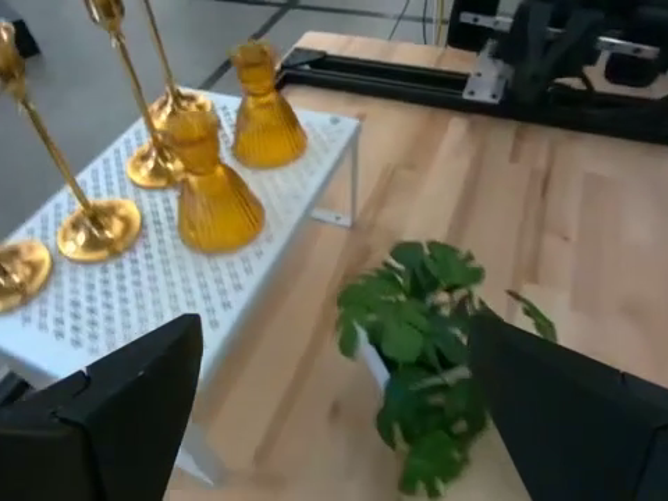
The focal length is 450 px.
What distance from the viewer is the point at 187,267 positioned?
12.98 inches

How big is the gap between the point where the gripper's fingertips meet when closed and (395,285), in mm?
238

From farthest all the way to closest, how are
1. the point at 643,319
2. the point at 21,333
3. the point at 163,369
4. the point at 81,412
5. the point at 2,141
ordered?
the point at 2,141 → the point at 643,319 → the point at 21,333 → the point at 163,369 → the point at 81,412

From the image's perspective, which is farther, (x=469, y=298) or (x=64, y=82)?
(x=64, y=82)

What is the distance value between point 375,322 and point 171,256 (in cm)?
16.0

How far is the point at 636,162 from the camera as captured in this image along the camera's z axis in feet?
1.948

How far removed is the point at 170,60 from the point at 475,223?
8.408 ft

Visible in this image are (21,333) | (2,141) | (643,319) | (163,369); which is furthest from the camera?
(2,141)

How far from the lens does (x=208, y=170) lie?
0.997ft

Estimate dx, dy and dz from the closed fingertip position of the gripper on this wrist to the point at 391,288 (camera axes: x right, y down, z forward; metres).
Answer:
(0.041, 0.008, 0.231)

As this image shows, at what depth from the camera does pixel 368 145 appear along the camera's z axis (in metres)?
0.634

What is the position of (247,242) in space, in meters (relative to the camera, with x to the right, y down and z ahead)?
(-0.066, -0.006, 0.336)

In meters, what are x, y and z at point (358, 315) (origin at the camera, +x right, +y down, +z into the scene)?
(0.016, 0.046, 0.324)

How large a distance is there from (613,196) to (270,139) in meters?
0.420

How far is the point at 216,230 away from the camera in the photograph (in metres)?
0.322

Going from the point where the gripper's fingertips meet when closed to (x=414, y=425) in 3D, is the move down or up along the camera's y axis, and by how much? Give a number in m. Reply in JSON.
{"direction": "down", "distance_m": 0.100}

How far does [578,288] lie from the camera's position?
1.555 ft

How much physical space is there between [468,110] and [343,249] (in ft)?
1.018

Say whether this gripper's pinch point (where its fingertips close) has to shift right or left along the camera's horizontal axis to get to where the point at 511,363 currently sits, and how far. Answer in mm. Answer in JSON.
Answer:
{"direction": "right", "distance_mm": 34}

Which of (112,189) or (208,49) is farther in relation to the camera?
(208,49)

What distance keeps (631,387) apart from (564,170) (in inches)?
22.83

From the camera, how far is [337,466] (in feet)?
1.202

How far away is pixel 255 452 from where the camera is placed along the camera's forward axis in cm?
37.4

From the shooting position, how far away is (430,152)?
61.7 cm

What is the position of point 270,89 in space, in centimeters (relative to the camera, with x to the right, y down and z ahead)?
(-5.2, -13.1, 36.5)

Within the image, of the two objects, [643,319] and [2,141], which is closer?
[643,319]
